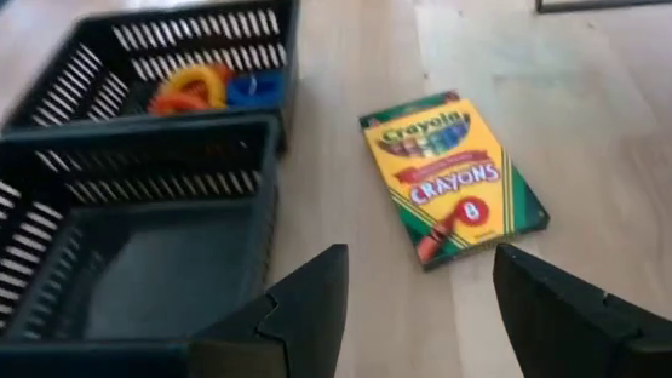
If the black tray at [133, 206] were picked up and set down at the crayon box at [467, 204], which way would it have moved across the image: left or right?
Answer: right
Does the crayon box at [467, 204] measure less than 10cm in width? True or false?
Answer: True.
